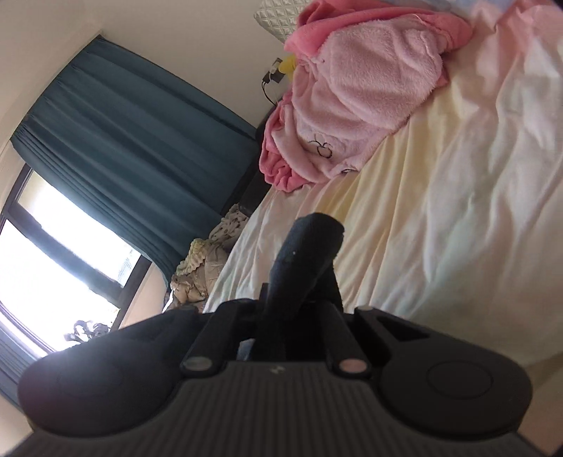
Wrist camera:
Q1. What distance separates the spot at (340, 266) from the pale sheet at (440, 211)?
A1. 0.14 m

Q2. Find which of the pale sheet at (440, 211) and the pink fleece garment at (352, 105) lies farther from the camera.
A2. the pink fleece garment

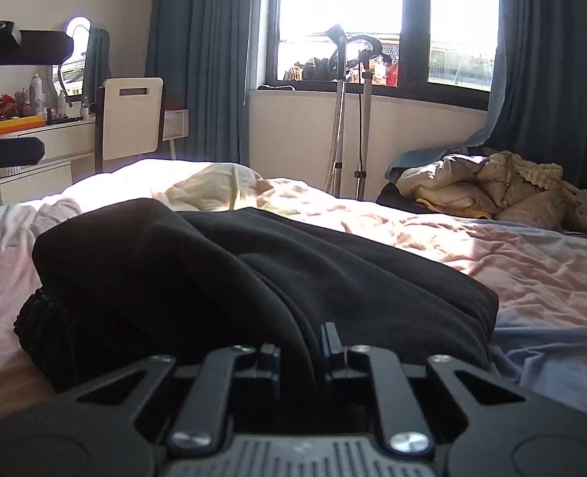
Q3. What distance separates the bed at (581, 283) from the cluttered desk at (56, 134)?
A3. 1.62 m

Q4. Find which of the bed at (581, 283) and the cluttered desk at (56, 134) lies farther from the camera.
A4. the cluttered desk

